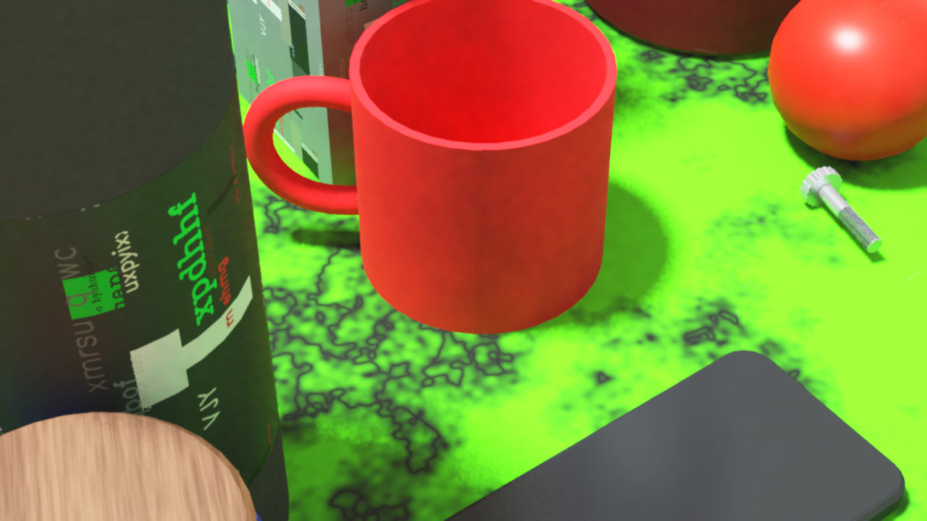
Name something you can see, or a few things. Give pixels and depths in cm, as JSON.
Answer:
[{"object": "mug", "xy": [460, 200], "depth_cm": 47.7}]

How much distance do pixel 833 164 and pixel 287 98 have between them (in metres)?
0.202

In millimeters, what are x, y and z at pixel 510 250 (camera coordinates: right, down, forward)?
(14, -3, 492)

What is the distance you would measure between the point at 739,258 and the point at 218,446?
0.214 meters

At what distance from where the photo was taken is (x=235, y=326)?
38.4cm

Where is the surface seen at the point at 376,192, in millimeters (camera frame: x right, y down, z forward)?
(-27, -21, 497)

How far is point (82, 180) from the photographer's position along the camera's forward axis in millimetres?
323

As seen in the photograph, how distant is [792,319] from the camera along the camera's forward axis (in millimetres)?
520

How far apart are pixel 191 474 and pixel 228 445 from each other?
0.060m

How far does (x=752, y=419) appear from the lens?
479 mm

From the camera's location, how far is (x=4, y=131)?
1.017 feet

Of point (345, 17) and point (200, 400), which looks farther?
point (345, 17)

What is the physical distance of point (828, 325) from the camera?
0.518 meters

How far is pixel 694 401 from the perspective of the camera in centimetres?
48.4

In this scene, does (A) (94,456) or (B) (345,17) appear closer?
(A) (94,456)

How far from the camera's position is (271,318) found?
0.521m

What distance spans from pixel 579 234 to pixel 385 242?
0.199 feet

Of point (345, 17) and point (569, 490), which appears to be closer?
point (569, 490)
